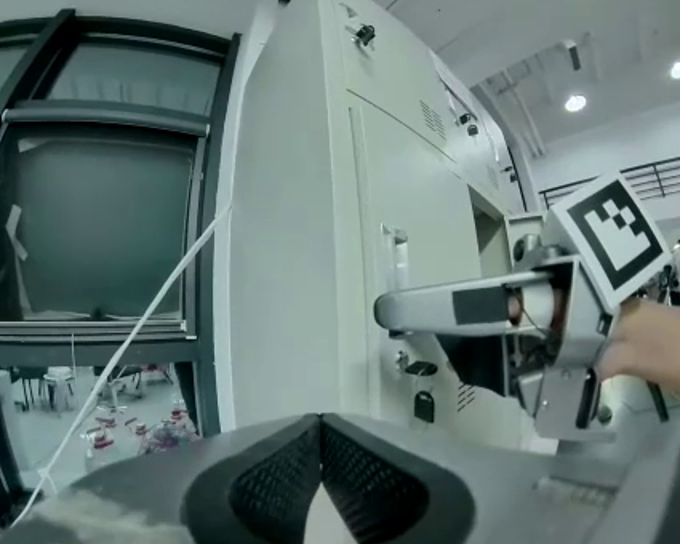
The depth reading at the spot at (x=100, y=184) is 24 in.
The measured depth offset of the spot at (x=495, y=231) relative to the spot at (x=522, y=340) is 18 in.
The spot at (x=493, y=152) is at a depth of 26 in.
